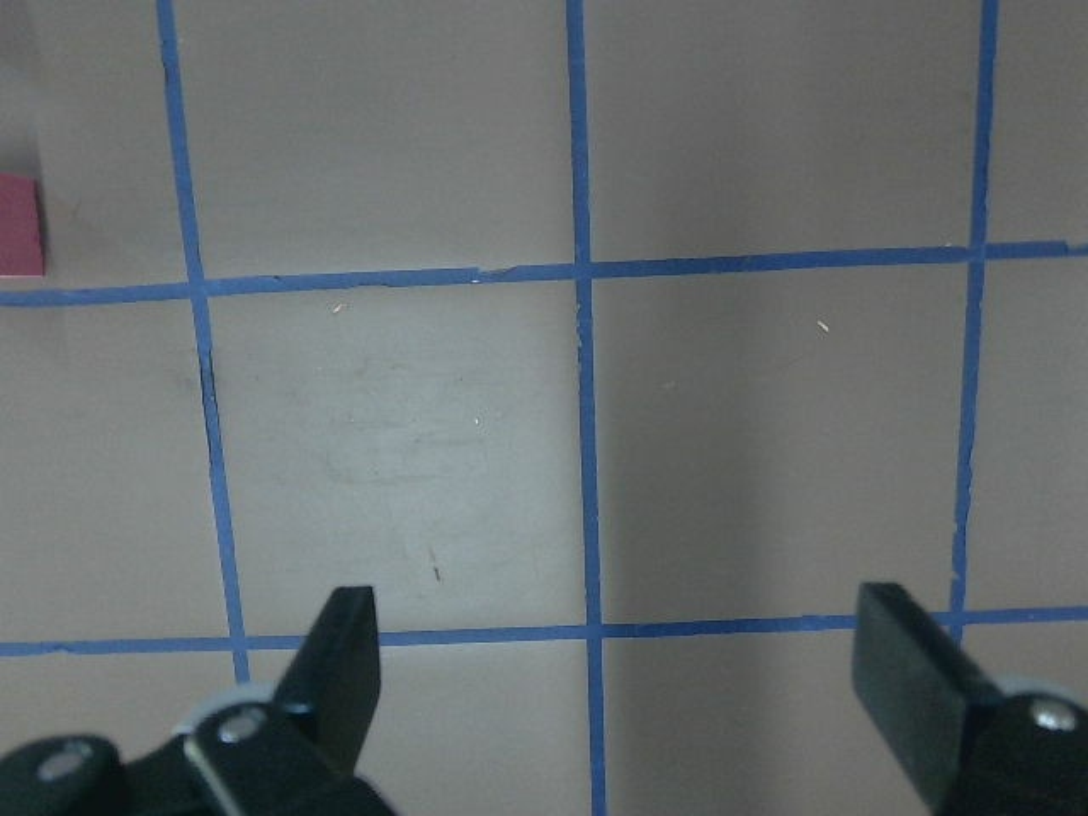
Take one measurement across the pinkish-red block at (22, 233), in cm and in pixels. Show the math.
Physical size ≈ 5.9 cm
Opposite edges: (22, 177), (22, 276)
Size in pixels = 276 - 177 = 99 px
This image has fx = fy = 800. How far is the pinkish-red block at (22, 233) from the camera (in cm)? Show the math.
Distance from the camera = focal length * physical size / size in pixels = 800 * 5.9 / 99 = 47.7 cm
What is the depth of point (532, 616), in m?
0.528
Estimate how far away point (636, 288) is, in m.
0.488
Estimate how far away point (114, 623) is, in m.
0.533
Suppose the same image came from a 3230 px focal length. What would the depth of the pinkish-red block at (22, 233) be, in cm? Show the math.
Distance from the camera = focal length * physical size / size in pixels = 3230 * 5.9 / 99 = 192.5 cm
